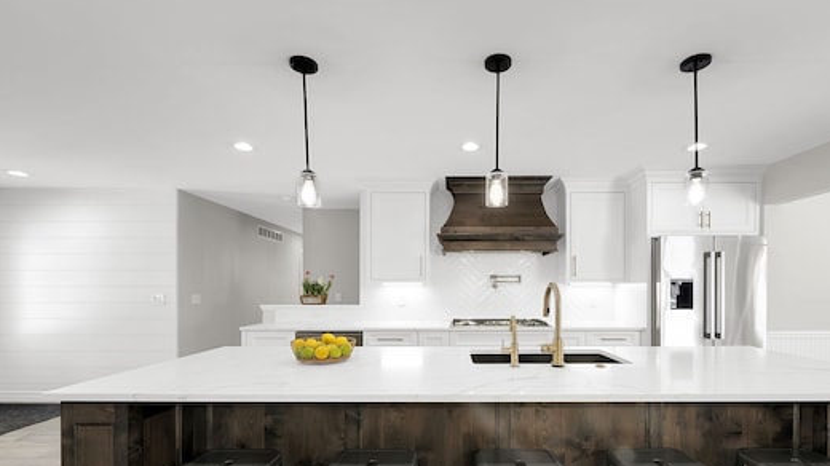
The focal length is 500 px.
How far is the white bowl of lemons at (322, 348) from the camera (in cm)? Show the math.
Endpoints: (290, 349), (354, 346)
True span ≈ 28.1 cm
Span in pixels = sqrt((354 - 290)^2 + (349 - 346)^2) = 64 px
Depth = focal length * true span / span in pixels = 500 * 28.1 / 64 = 219.5 cm
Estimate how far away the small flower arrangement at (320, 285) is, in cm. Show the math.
Endpoints: (302, 283), (333, 283)
True span ≈ 32.9 cm
Span in pixels = 333 - 302 = 31 px
Depth = focal length * true span / span in pixels = 500 * 32.9 / 31 = 530.6 cm
